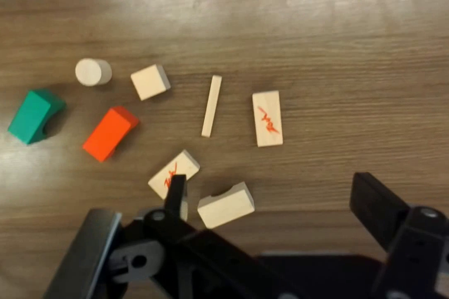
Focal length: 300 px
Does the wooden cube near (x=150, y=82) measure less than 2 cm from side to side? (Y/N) N.
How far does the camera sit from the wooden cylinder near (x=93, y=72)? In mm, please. 313 mm.
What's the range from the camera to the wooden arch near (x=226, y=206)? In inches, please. 13.7 in.
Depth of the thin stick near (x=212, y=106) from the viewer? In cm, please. 34.0 cm.
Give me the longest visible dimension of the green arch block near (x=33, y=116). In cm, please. 6.2 cm.
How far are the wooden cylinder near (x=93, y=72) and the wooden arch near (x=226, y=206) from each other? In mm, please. 201 mm.
